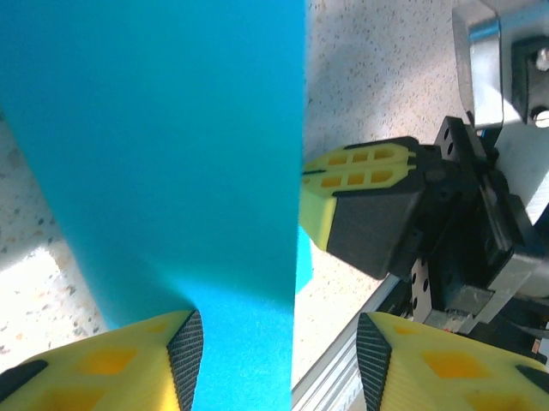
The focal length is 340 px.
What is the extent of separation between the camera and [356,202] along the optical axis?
14.6cm

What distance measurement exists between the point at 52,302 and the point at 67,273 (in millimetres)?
11

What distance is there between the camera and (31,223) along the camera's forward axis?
98 millimetres

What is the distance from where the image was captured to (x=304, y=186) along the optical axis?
16.5 cm

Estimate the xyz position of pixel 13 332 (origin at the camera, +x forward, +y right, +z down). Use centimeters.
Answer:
(10.4, -8.2, 4.0)

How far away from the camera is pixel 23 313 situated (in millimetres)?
104

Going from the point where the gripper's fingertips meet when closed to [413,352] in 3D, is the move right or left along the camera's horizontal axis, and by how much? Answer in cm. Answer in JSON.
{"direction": "right", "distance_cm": 2.7}

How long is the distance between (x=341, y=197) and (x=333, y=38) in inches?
3.63

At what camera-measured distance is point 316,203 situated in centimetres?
15.8

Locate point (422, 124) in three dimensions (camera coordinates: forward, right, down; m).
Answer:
(0.321, 0.143, -0.078)

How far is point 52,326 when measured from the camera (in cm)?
11.2

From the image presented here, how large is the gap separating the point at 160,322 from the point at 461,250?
0.120 meters

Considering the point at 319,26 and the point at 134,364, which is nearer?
the point at 134,364

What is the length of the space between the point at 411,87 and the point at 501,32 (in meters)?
0.179

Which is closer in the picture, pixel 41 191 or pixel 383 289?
pixel 41 191

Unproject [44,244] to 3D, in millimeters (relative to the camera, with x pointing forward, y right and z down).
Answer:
(103, -72, 12)

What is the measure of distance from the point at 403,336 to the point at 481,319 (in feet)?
0.281

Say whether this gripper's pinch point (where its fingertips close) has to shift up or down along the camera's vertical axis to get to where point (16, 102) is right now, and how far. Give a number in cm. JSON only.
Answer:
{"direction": "up", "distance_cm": 6.0}

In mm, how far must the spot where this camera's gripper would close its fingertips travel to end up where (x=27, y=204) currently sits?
81

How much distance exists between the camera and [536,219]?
13.6 centimetres

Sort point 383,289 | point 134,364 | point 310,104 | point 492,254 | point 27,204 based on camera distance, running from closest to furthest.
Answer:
point 134,364, point 27,204, point 492,254, point 310,104, point 383,289

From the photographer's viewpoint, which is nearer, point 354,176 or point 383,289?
point 354,176

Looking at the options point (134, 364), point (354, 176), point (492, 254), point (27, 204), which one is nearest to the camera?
point (134, 364)

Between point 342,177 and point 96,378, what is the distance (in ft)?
0.421

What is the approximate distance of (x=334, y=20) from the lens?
17.5 cm

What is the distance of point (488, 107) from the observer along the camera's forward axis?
121 mm

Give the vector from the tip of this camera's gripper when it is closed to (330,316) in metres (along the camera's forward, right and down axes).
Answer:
(0.195, 0.047, 0.062)
